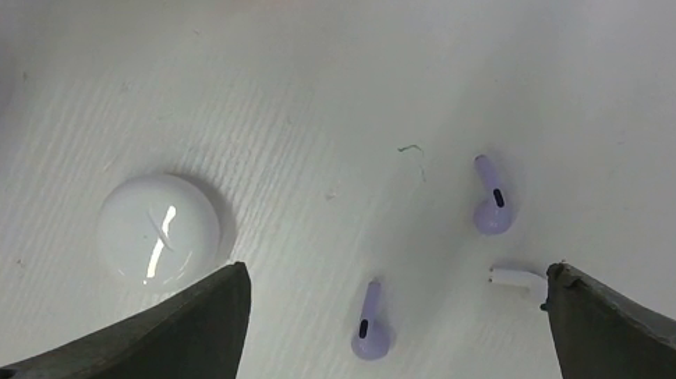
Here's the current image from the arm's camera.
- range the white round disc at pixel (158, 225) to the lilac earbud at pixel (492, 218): 13.4 centimetres
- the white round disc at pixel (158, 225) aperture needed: 4.7 centimetres
